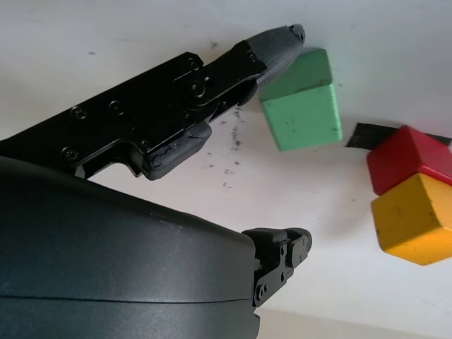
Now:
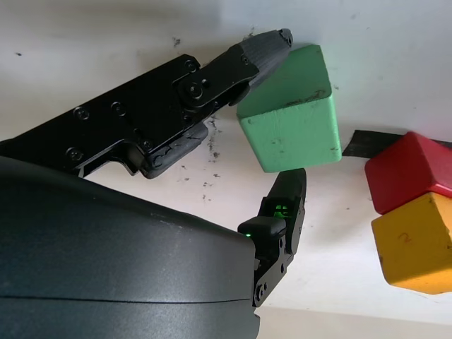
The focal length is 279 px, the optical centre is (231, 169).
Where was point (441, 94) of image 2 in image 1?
[428, 92]
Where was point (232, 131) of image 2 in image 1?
[252, 121]
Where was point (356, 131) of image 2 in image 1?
[358, 123]
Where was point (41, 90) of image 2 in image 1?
[102, 82]
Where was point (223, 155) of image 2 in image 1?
[244, 144]
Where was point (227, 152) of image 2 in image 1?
[248, 141]
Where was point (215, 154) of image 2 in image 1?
[237, 142]
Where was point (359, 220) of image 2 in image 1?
[363, 213]
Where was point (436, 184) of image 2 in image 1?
[423, 166]
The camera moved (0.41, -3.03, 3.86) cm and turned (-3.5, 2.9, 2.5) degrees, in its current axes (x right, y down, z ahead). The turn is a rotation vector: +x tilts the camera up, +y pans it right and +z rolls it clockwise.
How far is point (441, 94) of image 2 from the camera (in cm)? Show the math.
Same point in image 1: (428, 92)
Lens distortion: small
Without the rotation = (428, 92) rotated by (3.5, -2.9, -2.5) degrees = (407, 68)
Shift in x = 407 − 441 = -34 px
Pixels from centre = 407 − 231 = 176 px
Depth = (focal length × move right − pixels from centre × move ahead) ÷ shift = (279 × 0.41 − 176 × 3.86) ÷ (-34) = (114.39 − 679.36) ÷ (-34) = -564.97 ÷ (-34) = 16.6 cm
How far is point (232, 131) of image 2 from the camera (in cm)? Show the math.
Same point in image 1: (252, 121)
Lens distortion: small
Without the rotation = (252, 121) rotated by (3.5, -2.9, -2.5) degrees = (236, 103)
Shift in y = 103 − 131 = -28 px
Pixels from centre = 103 − 169 = -66 px
Depth = (focal length × move down − pixels from centre × move ahead) ÷ shift = (279 × (-3.03) − (-66) × 3.86) ÷ (-28) = (-845.37 − (-254.76)) ÷ (-28) = -590.61 ÷ (-28) = 21.1 cm
